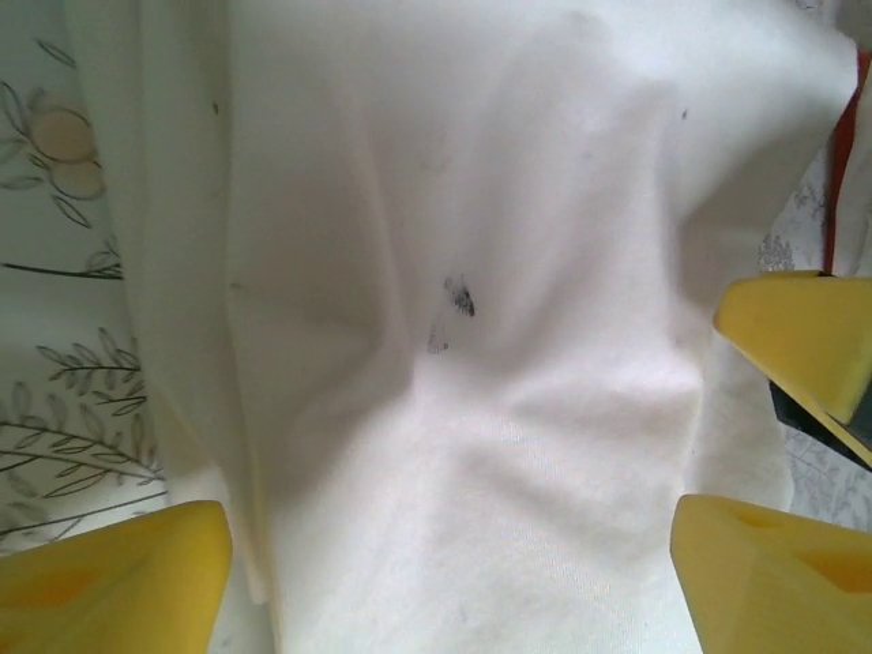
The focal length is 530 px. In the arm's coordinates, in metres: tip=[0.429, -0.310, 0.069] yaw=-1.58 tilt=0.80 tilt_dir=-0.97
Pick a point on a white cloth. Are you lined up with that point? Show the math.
White cloth: at (433, 239)
Where the gripper would land if lowered vertically: (321, 463)
Gap right in the picture ≈ 0.016 m
Gap up in the picture ≈ 0.053 m
Picture right, in the arm's axes = (cos(yaw), sin(yaw)) = (cos(-1.58), sin(-1.58)) = (-0.009, -1.000)
Picture up, in the arm's axes = (-sin(yaw), cos(yaw)) = (1.000, -0.009)
Move = gap right × picture right + gap up × picture up = 0.016 × (-0.009, -1.000) + 0.053 × (1.000, -0.009) = (0.053, -0.016) m
Target = tip + move = (0.429, -0.310) + (0.053, -0.016) = (0.482, -0.326) m
Distance to move = √(0.053² + (-0.016)²) = 0.055 m
Lined up (within 0.02 m)? 0.055 ≥ 0.02, so no
